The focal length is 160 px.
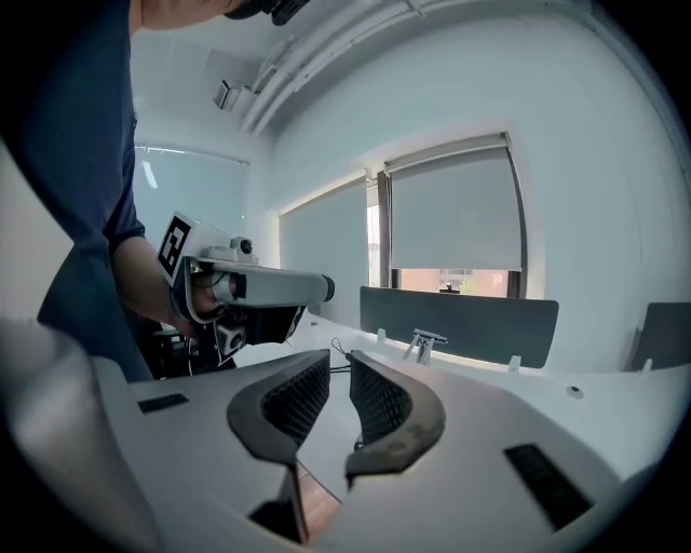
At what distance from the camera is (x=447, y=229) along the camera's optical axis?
0.759 meters

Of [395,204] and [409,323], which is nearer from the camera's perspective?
[409,323]

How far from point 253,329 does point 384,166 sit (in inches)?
44.82

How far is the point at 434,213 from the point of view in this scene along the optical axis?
2.605 ft

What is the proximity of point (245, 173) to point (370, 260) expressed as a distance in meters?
1.806

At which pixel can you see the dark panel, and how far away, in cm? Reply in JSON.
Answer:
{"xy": [459, 312], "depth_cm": 51.7}

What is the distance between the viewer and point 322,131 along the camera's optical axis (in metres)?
1.093

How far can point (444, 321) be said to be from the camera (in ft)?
1.832

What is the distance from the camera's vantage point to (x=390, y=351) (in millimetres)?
642

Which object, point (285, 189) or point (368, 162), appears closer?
point (368, 162)

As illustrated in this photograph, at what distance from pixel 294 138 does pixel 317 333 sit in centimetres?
186.7

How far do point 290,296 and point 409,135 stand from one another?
0.980m

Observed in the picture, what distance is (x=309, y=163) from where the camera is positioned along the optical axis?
120.4 cm

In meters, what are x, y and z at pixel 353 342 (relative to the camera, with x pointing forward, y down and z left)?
(0.745, 0.332, -0.042)

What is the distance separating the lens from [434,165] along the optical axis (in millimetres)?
758

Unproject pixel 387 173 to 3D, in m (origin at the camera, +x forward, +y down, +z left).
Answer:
(0.940, -0.647, -0.273)

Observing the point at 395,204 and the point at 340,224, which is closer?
the point at 395,204

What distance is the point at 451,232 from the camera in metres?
0.746
